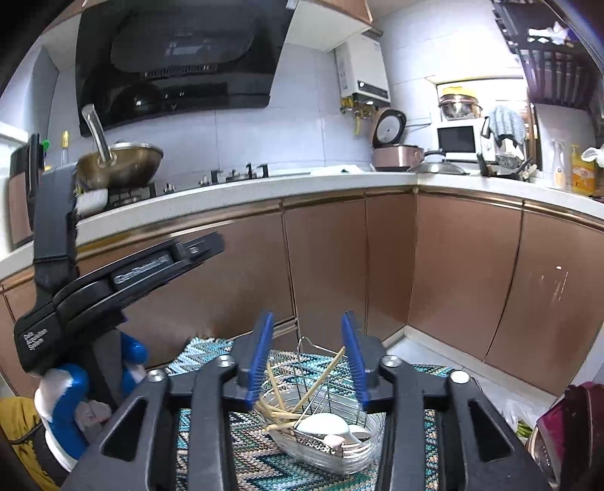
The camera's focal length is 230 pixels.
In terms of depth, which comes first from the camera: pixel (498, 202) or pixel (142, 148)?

pixel (142, 148)

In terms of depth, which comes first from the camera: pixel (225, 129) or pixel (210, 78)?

pixel (210, 78)

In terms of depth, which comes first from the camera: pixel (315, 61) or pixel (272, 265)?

pixel (272, 265)

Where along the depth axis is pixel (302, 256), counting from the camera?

61.6 centimetres

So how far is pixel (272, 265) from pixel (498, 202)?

74.3 centimetres

